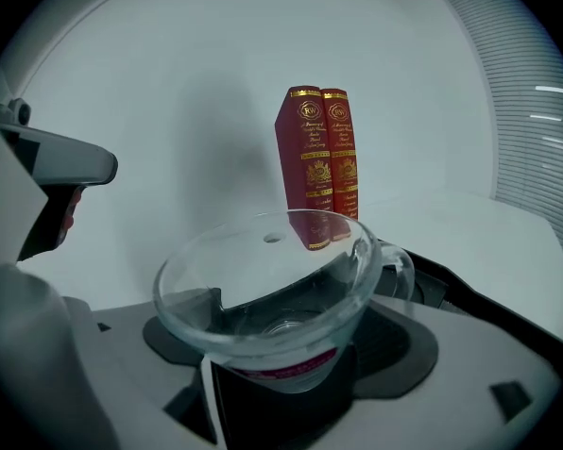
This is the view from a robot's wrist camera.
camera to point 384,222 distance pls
48.1 cm
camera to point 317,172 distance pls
20.5 cm
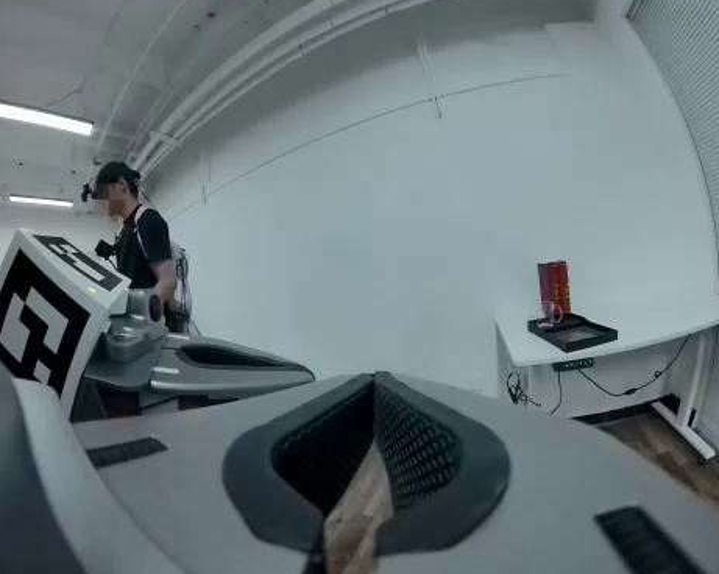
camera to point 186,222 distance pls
239.0 cm
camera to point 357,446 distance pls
9.5 cm
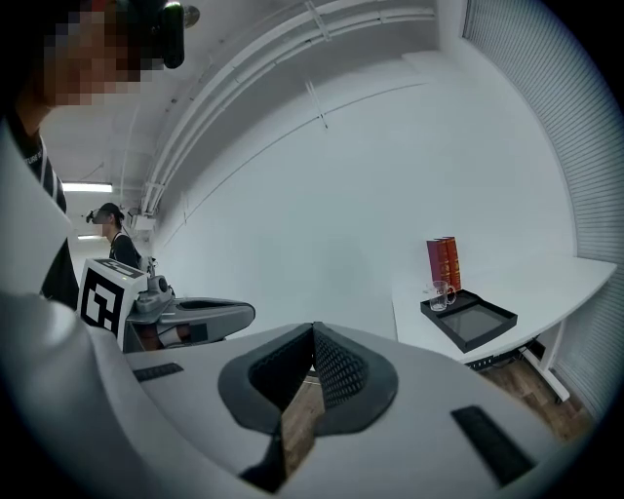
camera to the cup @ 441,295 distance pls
44.6 cm
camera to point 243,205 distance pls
129.6 cm
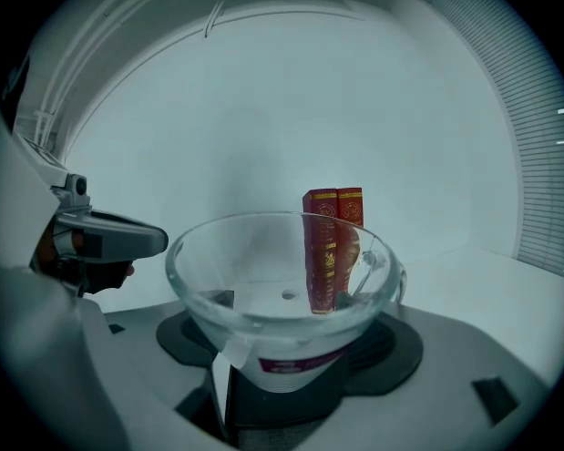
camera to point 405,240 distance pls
39.3 cm
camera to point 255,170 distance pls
39.5 cm
